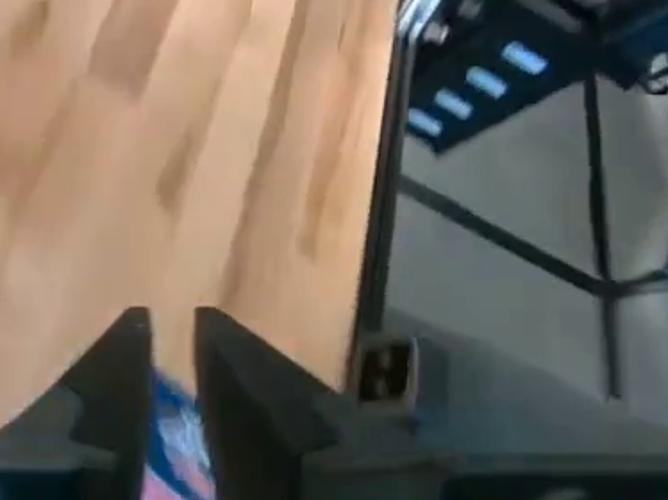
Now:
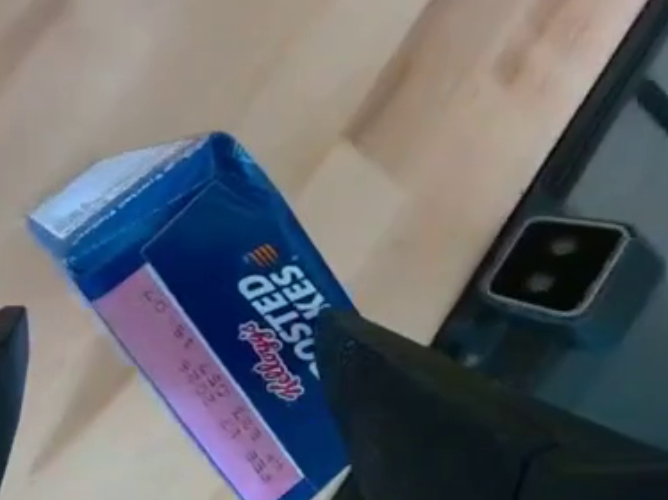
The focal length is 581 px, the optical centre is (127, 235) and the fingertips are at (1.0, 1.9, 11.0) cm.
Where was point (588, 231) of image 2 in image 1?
[394, 347]
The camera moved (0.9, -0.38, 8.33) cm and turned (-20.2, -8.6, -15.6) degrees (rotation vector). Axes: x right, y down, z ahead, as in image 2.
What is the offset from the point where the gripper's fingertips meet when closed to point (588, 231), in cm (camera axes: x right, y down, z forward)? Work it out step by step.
Same point in image 1: (394, 347)
Lens distortion: small
Corrected for the turn = (394, 347) rotated by (20.2, 8.6, 15.6) degrees = (483, 227)
Disparity in x = 483 - 588 = -105 px
Pixels from centre = 483 - 127 = 356 px
Depth = (focal length * move right - pixels from centre * move ahead) / disparity = (581 * 0.9 - 356 * 8.33) / (-105) = (522.9 - 2965.48) / (-105) = -2442.58 / (-105) = 23.3 cm
Right of the camera ~ 18.8 cm
Down from the camera ~ -0.2 cm
From the fingertips = (right, down, depth) - fingertips = (18.8, -0.2, 23.3) - (1.0, 1.9, 11.0) = (17.8, -2.1, 12.3) cm
Is that point where the fingertips would close? no
